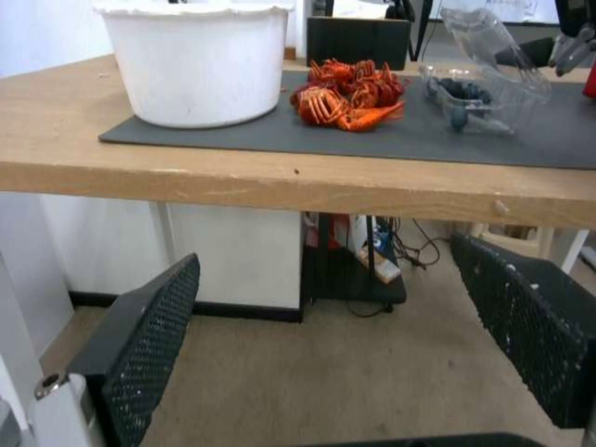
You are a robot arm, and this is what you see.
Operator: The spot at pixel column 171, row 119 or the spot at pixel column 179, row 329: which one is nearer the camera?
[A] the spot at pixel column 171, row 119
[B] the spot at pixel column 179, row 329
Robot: B
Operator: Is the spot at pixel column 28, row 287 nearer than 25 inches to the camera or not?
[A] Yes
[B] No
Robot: B
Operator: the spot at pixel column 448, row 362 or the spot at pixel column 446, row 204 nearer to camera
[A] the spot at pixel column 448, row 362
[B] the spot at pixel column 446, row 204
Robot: B
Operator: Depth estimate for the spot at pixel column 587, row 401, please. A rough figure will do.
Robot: 3 inches.
